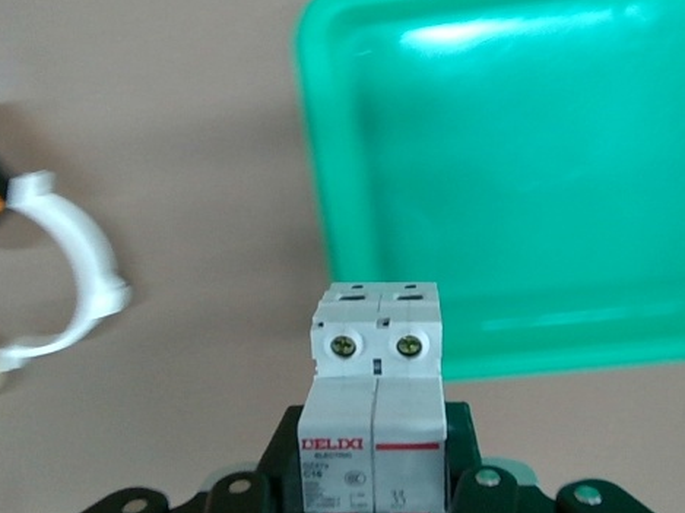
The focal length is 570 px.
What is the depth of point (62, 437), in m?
0.453
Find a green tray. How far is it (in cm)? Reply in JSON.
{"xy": [606, 141], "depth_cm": 37.1}
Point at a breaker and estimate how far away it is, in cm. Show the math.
Position in the image: (373, 421)
Edge pixels: (298, 428), (446, 428)
Span in pixels = 446 - 298 = 148 px
Real span: about 3.6 cm
Distance from the camera = focal length * real span / span in pixels = 570 * 3.6 / 148 = 13.9 cm
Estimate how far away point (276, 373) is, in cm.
43.0
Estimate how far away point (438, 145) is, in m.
0.375
